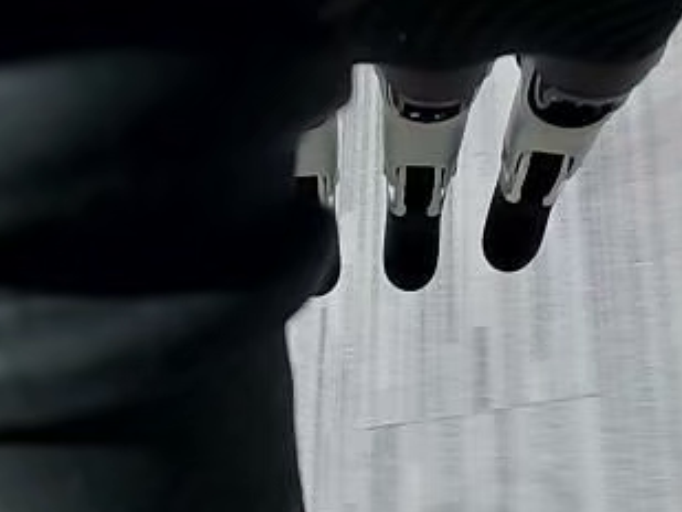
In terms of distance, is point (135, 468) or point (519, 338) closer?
point (135, 468)

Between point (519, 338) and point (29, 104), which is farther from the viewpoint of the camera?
point (519, 338)

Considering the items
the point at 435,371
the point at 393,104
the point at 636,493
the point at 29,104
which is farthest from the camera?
the point at 435,371

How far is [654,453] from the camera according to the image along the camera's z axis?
1.709ft

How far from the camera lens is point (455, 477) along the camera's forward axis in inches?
23.78

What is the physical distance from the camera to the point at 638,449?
0.53 m

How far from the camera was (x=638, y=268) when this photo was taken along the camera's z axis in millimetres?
592

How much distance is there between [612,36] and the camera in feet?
0.26

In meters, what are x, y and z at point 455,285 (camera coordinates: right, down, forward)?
(0.119, 0.032, 0.693)

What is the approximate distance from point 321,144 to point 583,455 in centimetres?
51.1

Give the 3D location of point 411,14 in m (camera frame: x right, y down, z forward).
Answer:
(0.007, -0.024, 0.073)

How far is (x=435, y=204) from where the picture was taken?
6.91 inches

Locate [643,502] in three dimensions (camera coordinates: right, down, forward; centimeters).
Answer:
(25.0, 20.0, 50.9)

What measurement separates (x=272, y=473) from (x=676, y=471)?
1.781ft

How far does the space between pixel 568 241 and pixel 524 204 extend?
506 millimetres

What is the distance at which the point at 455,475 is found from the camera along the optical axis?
0.60 m

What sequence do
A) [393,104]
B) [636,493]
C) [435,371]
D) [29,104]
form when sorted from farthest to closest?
[435,371] > [636,493] > [393,104] > [29,104]

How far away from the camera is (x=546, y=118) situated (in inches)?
5.10

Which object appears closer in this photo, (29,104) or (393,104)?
(29,104)

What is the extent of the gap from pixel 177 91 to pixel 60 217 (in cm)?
1.2

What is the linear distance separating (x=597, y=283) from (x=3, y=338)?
616 mm

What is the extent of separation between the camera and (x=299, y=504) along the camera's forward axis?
7.3 centimetres

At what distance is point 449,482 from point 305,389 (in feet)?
0.73
